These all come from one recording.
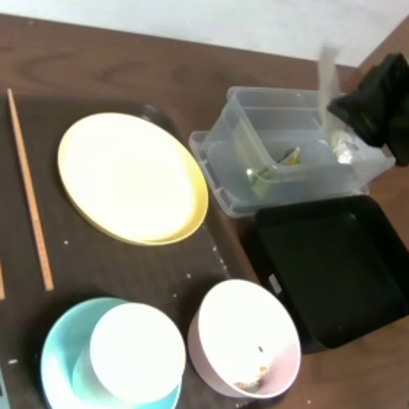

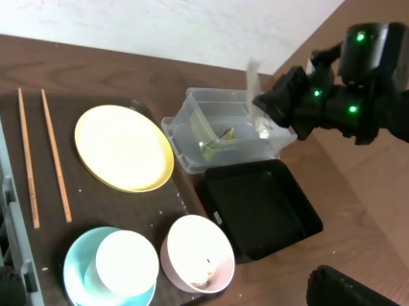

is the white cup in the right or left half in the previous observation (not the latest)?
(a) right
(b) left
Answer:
(b)
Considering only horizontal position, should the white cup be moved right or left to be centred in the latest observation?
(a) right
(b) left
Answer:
(a)
